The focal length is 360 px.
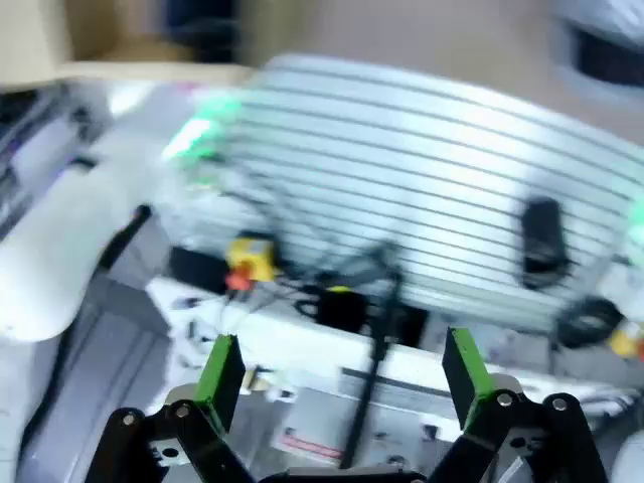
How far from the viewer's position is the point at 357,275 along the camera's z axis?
0.62 meters

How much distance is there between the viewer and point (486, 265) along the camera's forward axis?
552 millimetres

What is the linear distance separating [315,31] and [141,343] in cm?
322.8

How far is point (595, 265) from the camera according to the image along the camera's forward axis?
462 millimetres

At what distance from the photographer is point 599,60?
0.18 m

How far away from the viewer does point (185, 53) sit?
0.20 metres

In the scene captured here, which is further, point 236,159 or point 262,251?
point 262,251

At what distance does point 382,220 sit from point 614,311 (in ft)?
1.44

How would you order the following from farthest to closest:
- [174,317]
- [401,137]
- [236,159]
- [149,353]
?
[149,353] > [174,317] > [236,159] > [401,137]

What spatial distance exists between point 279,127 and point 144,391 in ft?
9.42

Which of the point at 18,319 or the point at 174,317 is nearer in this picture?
the point at 18,319

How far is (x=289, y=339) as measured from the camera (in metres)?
0.73

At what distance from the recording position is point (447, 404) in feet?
2.47

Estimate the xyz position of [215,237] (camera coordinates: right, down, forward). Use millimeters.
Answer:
(-213, -22, 716)

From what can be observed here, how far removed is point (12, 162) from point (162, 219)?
1.47m

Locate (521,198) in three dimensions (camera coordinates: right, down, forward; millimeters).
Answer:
(270, -68, 442)

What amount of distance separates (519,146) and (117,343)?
3321 mm

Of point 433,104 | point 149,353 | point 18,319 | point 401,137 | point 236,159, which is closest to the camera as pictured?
point 18,319

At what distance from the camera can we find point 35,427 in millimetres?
2148

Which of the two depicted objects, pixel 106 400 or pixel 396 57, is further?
pixel 106 400

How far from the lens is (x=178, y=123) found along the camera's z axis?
1.543ft

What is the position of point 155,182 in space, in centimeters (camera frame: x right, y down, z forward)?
(-22.7, -9.1, 46.0)

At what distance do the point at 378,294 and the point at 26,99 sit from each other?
205.1cm
